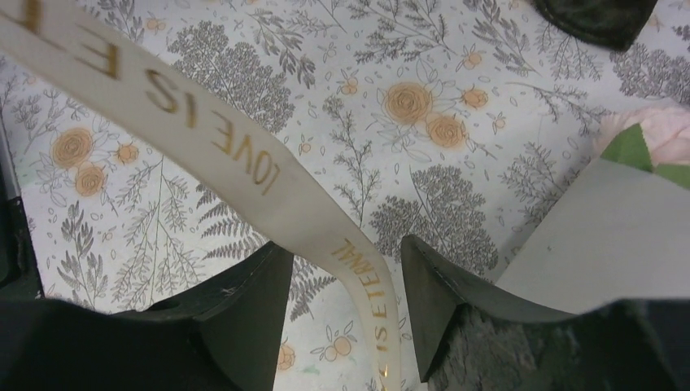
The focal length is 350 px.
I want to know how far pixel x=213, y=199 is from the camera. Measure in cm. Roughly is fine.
29 centimeters.

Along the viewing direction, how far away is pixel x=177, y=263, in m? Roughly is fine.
0.28 meters.

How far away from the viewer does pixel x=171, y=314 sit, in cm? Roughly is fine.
7 centimeters.

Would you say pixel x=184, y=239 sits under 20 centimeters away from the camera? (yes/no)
No.

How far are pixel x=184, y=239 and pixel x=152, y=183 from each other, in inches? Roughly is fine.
2 inches.

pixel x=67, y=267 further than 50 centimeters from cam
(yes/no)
No.

